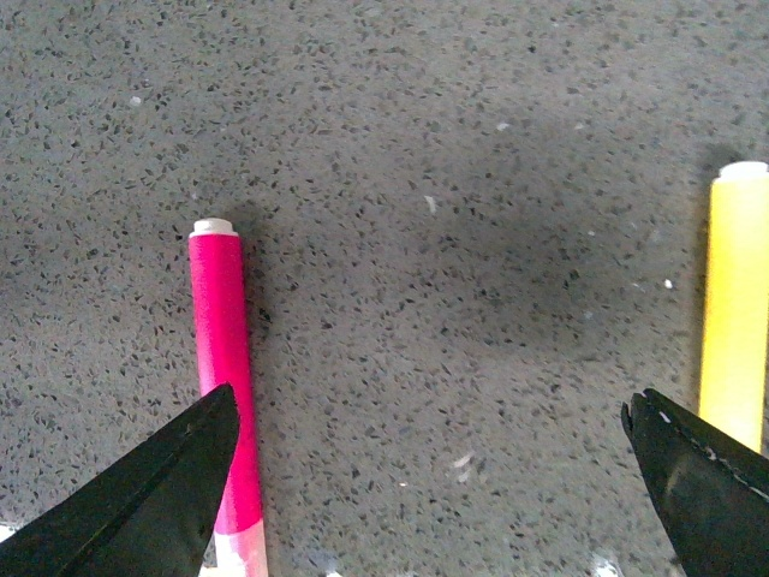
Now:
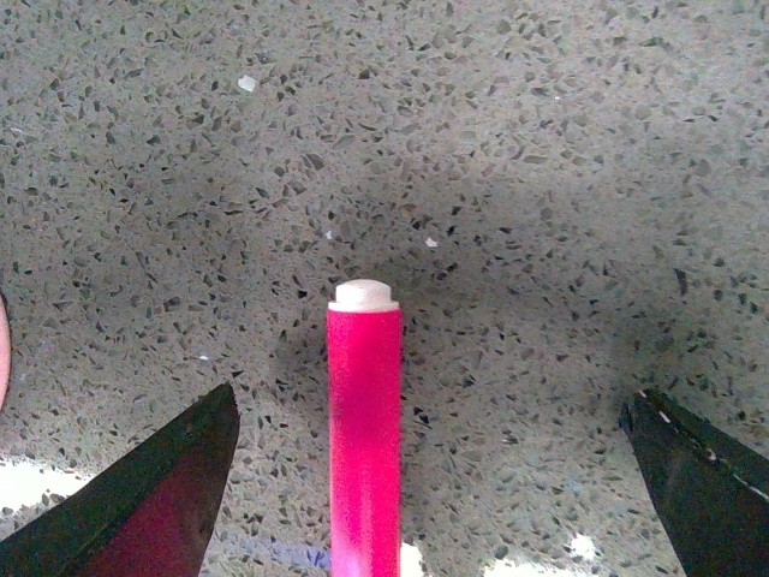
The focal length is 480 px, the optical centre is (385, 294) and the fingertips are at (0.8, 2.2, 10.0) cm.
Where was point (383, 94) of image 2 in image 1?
[224, 100]
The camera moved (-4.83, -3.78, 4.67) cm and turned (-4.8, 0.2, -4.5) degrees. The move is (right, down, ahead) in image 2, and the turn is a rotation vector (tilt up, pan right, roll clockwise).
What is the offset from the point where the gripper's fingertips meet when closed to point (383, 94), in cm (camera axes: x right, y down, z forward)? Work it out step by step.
Match in image 1: (224, 100)
Lens distortion: small
With the camera's turn undone = (224, 100) rotated by (4.8, -0.2, 4.5) degrees = (234, 38)
Parallax in x = 234 − 383 = -149 px
Pixels from centre = 234 − 385 = -151 px
Depth = (focal length × move right − pixels from centre × move ahead) ÷ parallax = (480 × (-4.83) − (-151) × 4.67) ÷ (-149) = (-2318.4 − (-705.17)) ÷ (-149) = -1613.23 ÷ (-149) = 10.8 cm
Right of the camera = (x − centre x) × depth ÷ focal length = (383 − 385) × 10.8 ÷ 480 = 0.0 cm
Down from the camera = (y − centre y) × depth ÷ focal length = (94 − 294) × 10.8 ÷ 480 = -4.5 cm
From the fingertips = (right, down, depth) − fingertips = (0.0, -4.5, 10.8) − (0.8, 2.2, 10.0) = (-0.8, -6.7, 0.8) cm
If I closed now, would that point be between the fingertips? no
